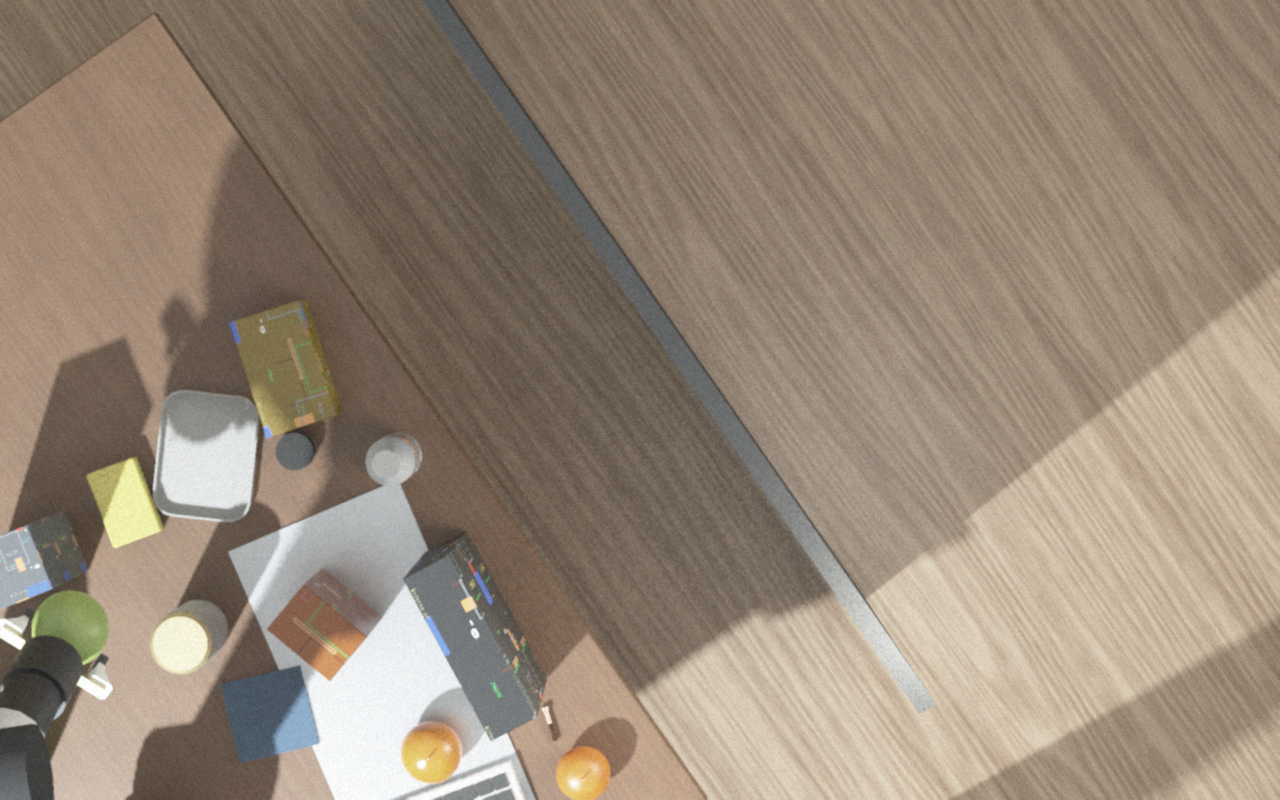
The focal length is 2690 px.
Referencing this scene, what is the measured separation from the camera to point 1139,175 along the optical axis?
362.6 centimetres

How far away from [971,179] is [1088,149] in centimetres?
16.2

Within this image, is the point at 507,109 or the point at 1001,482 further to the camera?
the point at 1001,482

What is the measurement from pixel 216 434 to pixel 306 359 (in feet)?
0.49

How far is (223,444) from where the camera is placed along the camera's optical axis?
2.98 meters

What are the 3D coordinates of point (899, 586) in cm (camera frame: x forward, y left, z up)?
(365.3, -35.2, -25.3)

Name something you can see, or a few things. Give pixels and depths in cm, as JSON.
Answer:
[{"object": "tray", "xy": [206, 456], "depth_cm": 298.4}, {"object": "box", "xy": [324, 623], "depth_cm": 282.8}]

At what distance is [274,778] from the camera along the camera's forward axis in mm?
3003

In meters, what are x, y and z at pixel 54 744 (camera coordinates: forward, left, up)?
(3.003, 0.653, -0.384)

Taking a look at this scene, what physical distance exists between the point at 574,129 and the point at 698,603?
26.09 inches

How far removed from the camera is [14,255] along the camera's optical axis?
297.8cm

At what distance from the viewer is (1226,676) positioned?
3657 millimetres

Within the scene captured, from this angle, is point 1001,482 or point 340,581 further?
point 1001,482

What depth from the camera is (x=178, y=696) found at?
3.00 m

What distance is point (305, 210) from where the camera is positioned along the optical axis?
143.05 inches

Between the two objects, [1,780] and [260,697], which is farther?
[260,697]

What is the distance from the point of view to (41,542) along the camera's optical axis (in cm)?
283.9

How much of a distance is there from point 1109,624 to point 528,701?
119.0 centimetres
